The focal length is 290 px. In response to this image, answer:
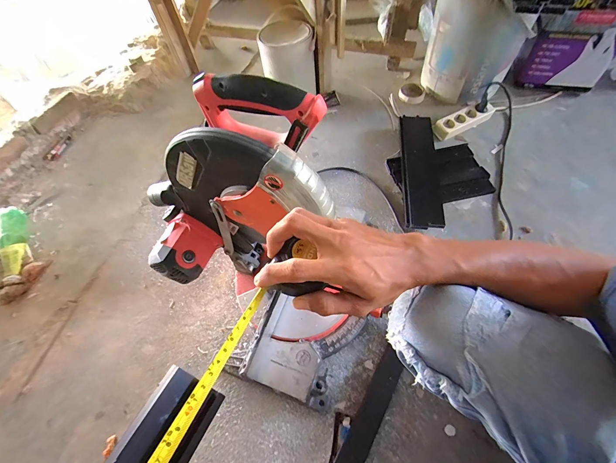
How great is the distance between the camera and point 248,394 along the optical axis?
1.917ft

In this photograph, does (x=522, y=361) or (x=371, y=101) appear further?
(x=371, y=101)

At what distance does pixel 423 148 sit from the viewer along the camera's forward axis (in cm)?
85.8

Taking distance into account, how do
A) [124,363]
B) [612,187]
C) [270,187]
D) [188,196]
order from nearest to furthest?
1. [270,187]
2. [188,196]
3. [124,363]
4. [612,187]

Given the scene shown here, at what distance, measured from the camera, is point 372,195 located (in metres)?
0.827

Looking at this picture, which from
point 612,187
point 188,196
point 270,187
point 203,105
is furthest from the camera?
point 612,187

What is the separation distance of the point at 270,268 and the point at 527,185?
83.2 cm

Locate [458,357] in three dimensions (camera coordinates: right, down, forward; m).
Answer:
(0.138, 0.115, 0.268)

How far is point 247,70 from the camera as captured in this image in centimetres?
126.3

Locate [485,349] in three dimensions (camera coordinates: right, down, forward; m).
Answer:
(0.164, 0.108, 0.269)

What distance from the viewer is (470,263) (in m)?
0.297

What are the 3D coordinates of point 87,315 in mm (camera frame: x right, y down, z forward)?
(-521, 197, 689)

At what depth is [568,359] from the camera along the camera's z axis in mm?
278

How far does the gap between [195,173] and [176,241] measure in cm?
15.8

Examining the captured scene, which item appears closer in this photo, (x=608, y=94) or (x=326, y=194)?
(x=326, y=194)

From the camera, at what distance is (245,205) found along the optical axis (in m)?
0.420

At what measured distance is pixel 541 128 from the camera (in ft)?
3.016

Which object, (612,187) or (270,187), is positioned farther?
(612,187)

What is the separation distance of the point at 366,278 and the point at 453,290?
10.3cm

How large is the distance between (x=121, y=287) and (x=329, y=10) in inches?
36.44

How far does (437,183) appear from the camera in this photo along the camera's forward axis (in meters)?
0.817

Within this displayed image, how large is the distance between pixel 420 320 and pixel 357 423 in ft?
1.225

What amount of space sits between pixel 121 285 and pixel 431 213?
0.804 m
